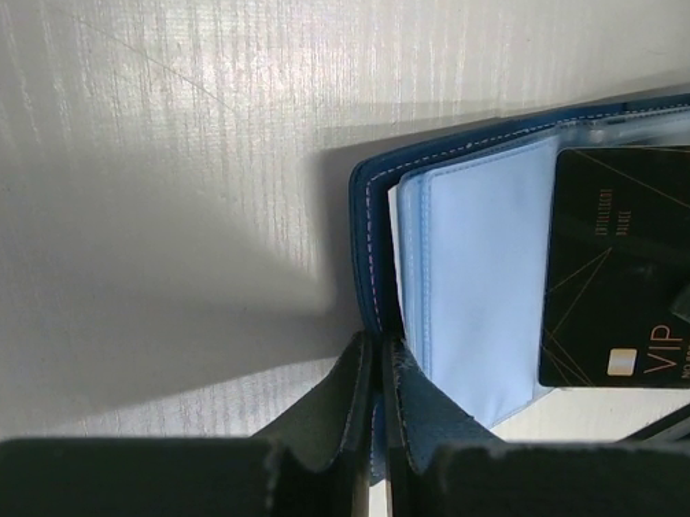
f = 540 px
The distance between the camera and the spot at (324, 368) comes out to 14.4 cm.
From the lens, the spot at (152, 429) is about 12.6 cm away.
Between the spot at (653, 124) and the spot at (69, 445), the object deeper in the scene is the spot at (653, 124).
